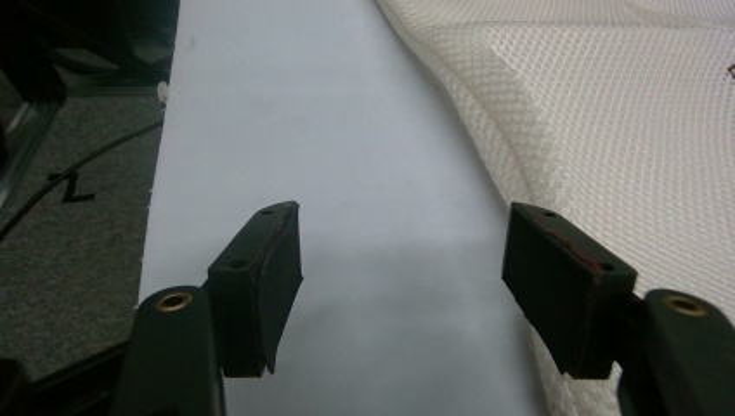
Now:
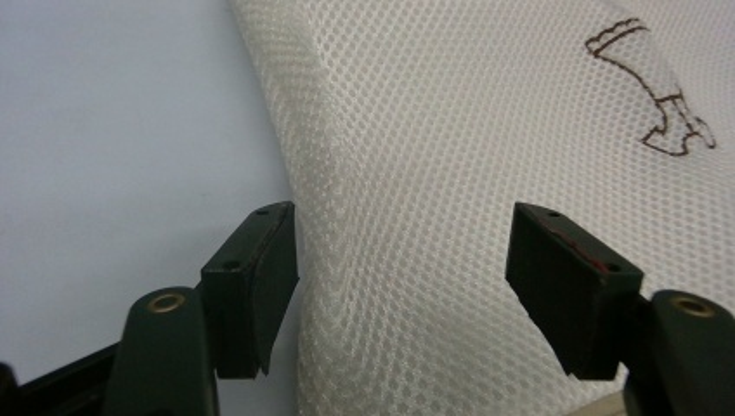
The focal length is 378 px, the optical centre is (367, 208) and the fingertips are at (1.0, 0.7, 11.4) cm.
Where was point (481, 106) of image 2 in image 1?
[640, 119]
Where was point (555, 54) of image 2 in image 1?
[700, 78]
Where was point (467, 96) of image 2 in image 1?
[627, 110]
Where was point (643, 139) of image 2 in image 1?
out of view
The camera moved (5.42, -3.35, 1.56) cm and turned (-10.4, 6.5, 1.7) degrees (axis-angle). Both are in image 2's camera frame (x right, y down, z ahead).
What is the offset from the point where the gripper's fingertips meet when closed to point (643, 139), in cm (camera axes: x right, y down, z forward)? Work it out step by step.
Same point in image 1: out of view, so can't triangulate
Depth ≈ 18.1 cm
Right of the camera ≈ 13.4 cm
Down from the camera ≈ -3.3 cm
Offset = (right, down, depth) - fingertips = (13.4, -3.3, 18.1) - (1.0, 0.7, 11.4) = (12.4, -4.0, 6.7) cm
Between the fingers? no
